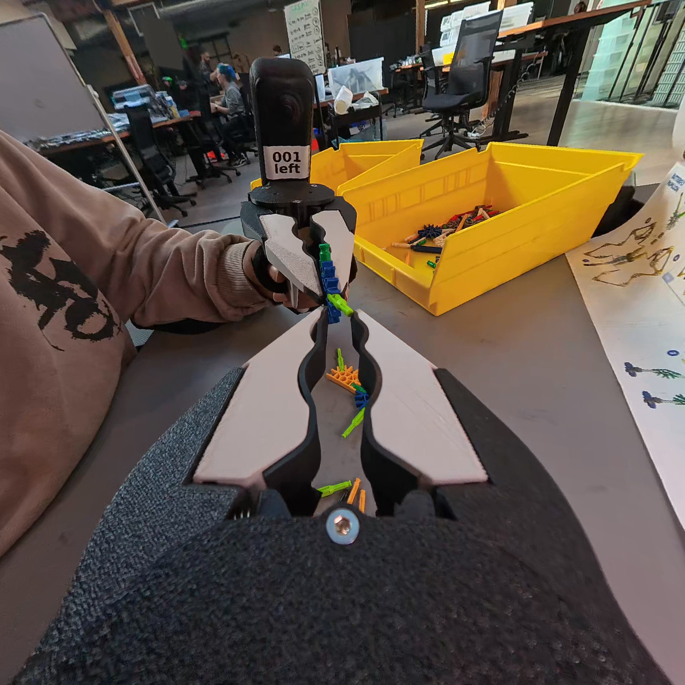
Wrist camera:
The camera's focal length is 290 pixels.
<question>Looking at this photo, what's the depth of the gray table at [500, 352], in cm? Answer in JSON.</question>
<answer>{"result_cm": 28.2}</answer>
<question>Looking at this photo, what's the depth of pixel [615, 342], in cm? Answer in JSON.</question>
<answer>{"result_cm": 26.8}</answer>
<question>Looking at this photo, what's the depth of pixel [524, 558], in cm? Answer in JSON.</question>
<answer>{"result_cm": 5.1}</answer>
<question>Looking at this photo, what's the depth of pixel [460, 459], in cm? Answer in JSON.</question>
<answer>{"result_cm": 6.8}</answer>
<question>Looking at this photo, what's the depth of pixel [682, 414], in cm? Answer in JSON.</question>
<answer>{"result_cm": 20.9}</answer>
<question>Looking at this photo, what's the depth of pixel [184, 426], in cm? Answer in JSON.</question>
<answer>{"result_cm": 7.5}</answer>
